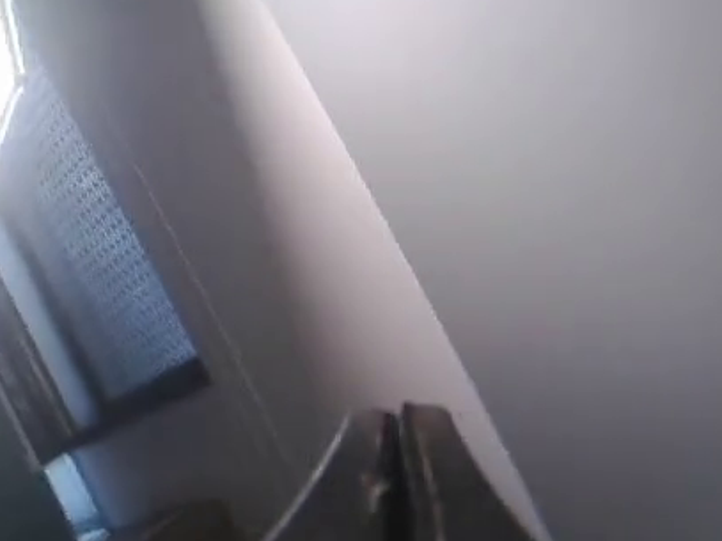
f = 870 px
**Question:** Camera distance of the spot at [655, 384]? (in m) Roughly is fine.
**Answer:** 1.02 meters

**Question:** Find the depth of the spot at [440, 433]. (in m) Roughly is fine.
**Answer:** 0.11 meters

**Question:** If you measured straight from the spot at [451, 123] to the spot at [346, 6] with a ruler, what would you get? (in m) Roughly is fine.
**Answer:** 0.20 meters

**Question:** The spot at [144, 360] — depth? (in m) Roughly is fine.
**Answer:** 1.76 meters

